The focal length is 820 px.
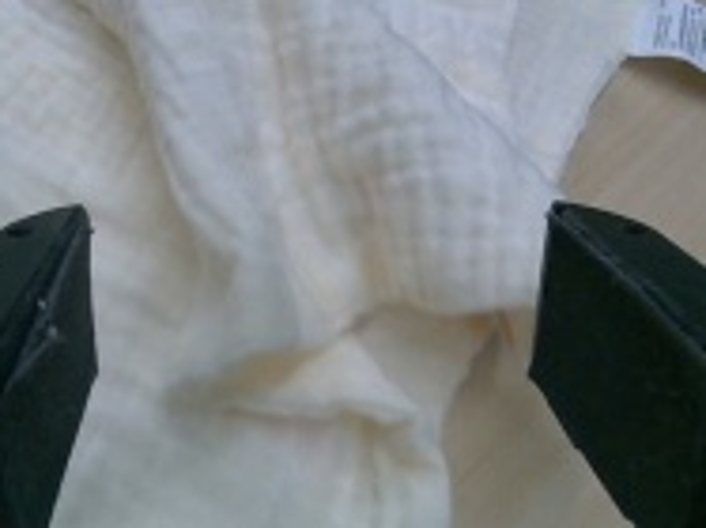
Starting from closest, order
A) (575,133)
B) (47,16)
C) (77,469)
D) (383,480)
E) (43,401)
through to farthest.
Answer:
1. (43,401)
2. (77,469)
3. (383,480)
4. (47,16)
5. (575,133)

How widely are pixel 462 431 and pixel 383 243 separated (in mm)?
45

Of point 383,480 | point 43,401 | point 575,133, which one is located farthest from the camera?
point 575,133

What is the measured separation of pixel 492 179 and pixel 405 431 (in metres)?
0.055

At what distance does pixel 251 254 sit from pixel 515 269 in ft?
0.172

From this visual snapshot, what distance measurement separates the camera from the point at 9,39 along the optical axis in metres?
0.195

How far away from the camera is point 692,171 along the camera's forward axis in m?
0.260

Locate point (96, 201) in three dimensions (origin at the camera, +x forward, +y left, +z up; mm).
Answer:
(180, 59, 14)

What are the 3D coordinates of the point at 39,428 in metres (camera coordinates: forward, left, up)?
(0.077, 0.030, -0.016)

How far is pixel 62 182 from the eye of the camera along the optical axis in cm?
18.0

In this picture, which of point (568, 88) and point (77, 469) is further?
point (568, 88)

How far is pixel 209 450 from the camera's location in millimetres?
161

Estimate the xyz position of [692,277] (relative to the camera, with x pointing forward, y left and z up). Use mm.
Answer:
(87, -33, -1)

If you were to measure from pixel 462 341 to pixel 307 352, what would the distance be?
1.66 inches

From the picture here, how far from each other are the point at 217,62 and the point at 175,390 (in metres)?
0.073

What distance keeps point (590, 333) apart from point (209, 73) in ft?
0.371

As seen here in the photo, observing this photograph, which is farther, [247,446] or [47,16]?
[47,16]

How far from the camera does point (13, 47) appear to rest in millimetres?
194

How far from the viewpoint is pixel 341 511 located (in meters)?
0.165

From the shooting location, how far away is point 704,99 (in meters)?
0.283

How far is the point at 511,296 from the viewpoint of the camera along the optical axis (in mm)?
169

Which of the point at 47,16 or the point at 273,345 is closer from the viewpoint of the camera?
the point at 273,345

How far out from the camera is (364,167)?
17.5 centimetres
